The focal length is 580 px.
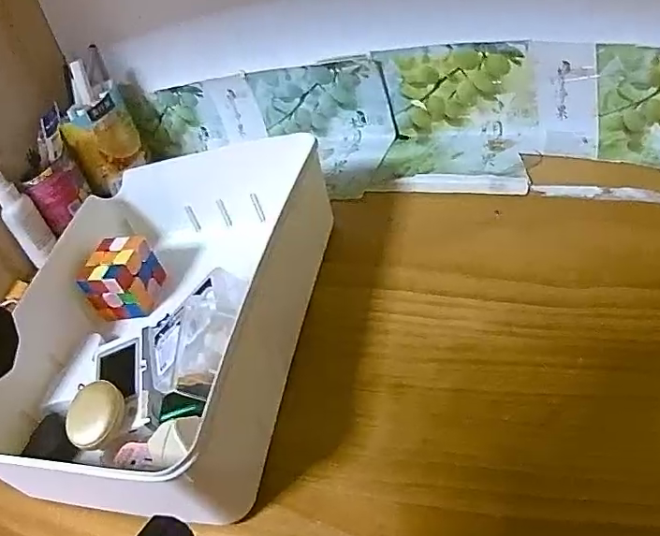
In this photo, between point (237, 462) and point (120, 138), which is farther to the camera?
point (120, 138)

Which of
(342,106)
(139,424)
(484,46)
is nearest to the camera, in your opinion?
(139,424)

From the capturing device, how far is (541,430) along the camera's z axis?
316 millimetres

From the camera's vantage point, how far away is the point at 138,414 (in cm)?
39.8

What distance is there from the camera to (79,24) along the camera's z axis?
651mm

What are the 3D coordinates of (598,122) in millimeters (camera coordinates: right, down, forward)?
(253, -150, 509)

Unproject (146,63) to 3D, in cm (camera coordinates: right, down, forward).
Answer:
(-23.2, -25.5, 66.1)

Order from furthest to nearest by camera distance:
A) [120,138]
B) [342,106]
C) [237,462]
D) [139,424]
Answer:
[120,138] > [342,106] > [139,424] > [237,462]

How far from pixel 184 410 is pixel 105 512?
10.2 cm

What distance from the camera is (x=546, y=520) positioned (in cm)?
27.4

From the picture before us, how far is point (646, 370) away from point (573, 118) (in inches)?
11.51

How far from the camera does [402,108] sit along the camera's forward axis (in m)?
0.59

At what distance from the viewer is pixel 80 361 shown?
477 mm

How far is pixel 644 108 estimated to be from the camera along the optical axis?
479 mm

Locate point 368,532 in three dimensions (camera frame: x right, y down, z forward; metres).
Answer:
(0.018, 0.148, 0.302)

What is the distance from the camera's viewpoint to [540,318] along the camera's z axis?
1.244ft

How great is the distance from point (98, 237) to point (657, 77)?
1.817 feet

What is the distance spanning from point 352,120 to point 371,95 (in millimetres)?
39

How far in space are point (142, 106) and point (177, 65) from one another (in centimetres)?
9.2

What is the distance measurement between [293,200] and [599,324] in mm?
235

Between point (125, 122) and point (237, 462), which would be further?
point (125, 122)

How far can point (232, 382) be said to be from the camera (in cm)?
32.2
